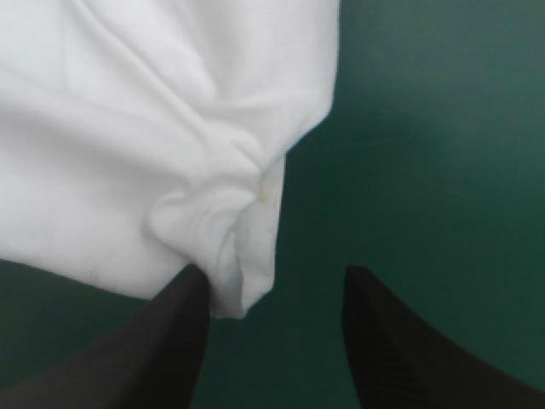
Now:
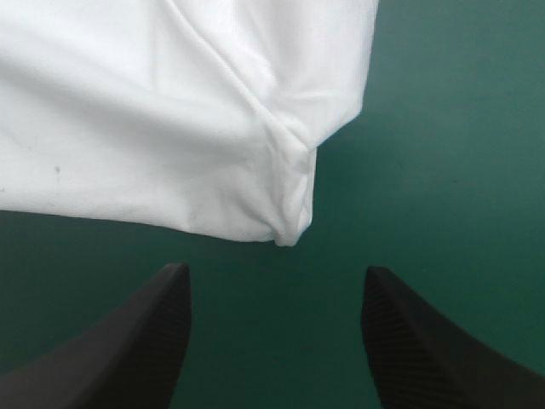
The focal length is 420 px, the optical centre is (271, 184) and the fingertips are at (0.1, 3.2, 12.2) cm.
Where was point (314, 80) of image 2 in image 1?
[260, 79]
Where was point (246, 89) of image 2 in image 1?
[172, 95]
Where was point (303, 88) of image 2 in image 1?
[247, 90]
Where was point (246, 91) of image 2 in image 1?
[173, 97]
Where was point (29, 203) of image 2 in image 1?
out of view
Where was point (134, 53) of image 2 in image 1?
[47, 55]
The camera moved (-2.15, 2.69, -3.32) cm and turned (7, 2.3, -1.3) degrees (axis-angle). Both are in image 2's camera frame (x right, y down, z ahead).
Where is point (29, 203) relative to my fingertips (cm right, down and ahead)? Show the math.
In image 1: out of view, so can't triangulate
Estimated depth: about 20.0 cm
Right of the camera = (x - centre x) * depth / focal length = (29 - 271) * 20.0 / 420 = -11.5 cm
Down from the camera = (y - centre y) * depth / focal length = (203 - 184) * 20.0 / 420 = 0.9 cm
From the fingertips = (right, down, depth) - fingertips = (-11.5, 0.9, 20.0) - (0.1, 3.2, 12.2) = (-11.6, -2.3, 7.8) cm
If I closed now, would that point be between the fingertips? no
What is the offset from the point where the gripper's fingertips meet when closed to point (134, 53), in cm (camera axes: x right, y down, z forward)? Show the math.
In image 1: (47, 55)
Lens distortion: small
Without the rotation = (47, 55) rotated by (-7, -2.3, 1.3) degrees = (35, 102)
Parallax in x = 35 - 134 = -99 px
Pixels from centre = 35 - 271 = -236 px
Depth = (focal length * move right - pixels from centre * move ahead) / parallax = (420 * (-2.15) - (-236) * (-3.32)) / (-99) = (-903 - 783.52) / (-99) = -1686.52 / (-99) = 17.0 cm
Right of the camera = (x - centre x) * depth / focal length = (134 - 271) * 17.0 / 420 = -5.5 cm
Down from the camera = (y - centre y) * depth / focal length = (53 - 184) * 17.0 / 420 = -5.3 cm
From the fingertips = (right, down, depth) - fingertips = (-5.5, -5.3, 17.0) - (0.1, 3.2, 12.2) = (-5.6, -8.5, 4.8) cm
If I closed now, would that point be between the fingertips? no
